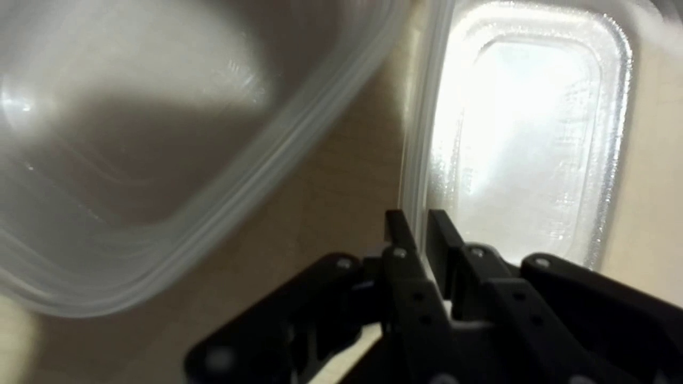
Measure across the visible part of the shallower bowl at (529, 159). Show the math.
Actual span ≈ 12.5 cm
Edge pixels: (418, 109), (625, 141)
Span in the image = √((625 - 418)² + (141 - 109)²) = 209 px
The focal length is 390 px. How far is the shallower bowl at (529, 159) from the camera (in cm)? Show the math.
Depth = focal length × actual span / span in the image = 390 × 12.5 / 209 = 23.3 cm
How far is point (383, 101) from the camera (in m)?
0.22
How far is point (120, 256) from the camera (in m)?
0.21
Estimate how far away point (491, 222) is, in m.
0.23
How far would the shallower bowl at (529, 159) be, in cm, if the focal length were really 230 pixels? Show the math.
Depth = focal length × actual span / span in the image = 230 × 12.5 / 209 = 13.8 cm
